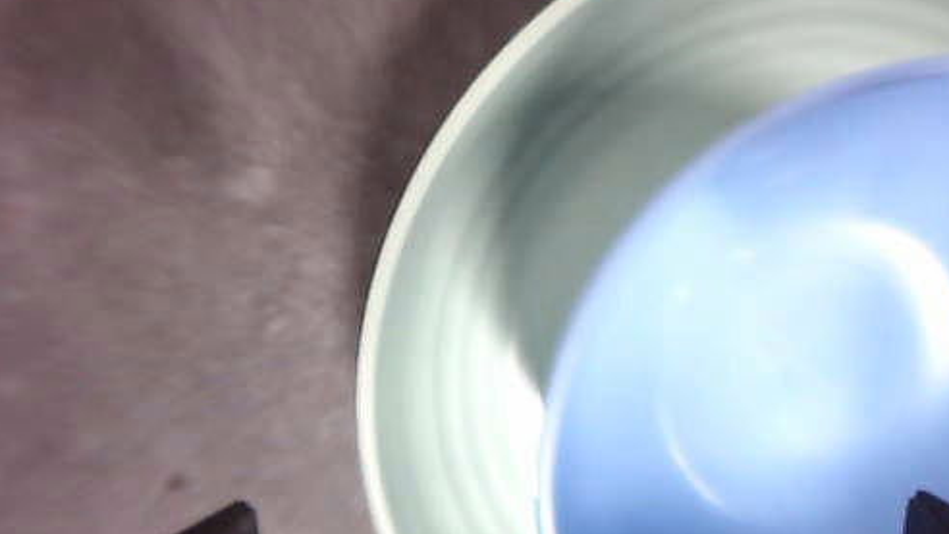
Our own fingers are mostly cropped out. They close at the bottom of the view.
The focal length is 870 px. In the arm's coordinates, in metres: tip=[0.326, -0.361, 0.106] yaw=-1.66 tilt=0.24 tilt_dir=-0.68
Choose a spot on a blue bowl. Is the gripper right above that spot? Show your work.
Blue bowl: at (907, 286)
Spot straight below the gripper: (566, 446)
Gap right in the picture ~ 0.080 m
Gap up in the picture ~ 0.022 m
Picture right, in the arm's axes = (cos(yaw), sin(yaw)) = (cos(-1.66), sin(-1.66)) = (-0.089, -0.996)
Picture up, in the arm's axes = (-sin(yaw), cos(yaw)) = (0.996, -0.089)
Move = gap right * picture right + gap up * picture up = 0.080 * (-0.089, -0.996) + 0.022 * (0.996, -0.089) = (0.015, -0.082) m
Target = tip + move = (0.326, -0.361) + (0.015, -0.082) = (0.341, -0.443) m
Distance to move = sqrt(0.015**2 + (-0.082)**2) = 0.083 m
Lined up (within 0.02 m)? 0.083 >= 0.02, so no
